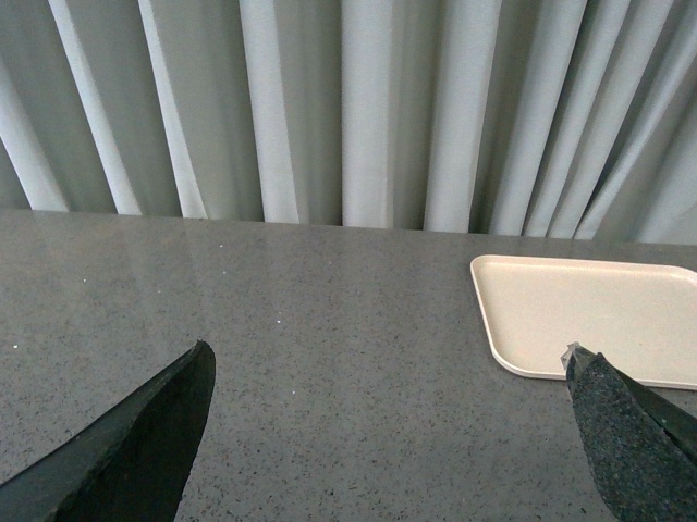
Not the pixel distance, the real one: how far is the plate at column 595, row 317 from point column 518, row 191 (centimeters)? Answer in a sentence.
The straight-line distance between the plate at column 595, row 317 and point column 518, row 191 is 22.1 cm.
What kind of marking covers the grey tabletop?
Small dark and light speckles
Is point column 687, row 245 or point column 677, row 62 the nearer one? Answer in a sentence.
In the comparison between point column 687, row 245 and point column 677, row 62, the closer to the camera is point column 677, row 62.
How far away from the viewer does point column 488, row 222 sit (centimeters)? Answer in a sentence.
Point column 488, row 222 is at a depth of 70.8 cm.
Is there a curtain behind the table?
Yes, there is.
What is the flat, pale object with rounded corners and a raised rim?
It is a shallow rectangular tray.
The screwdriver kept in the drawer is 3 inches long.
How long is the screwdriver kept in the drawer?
3 inches
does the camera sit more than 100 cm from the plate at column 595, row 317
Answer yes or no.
No.
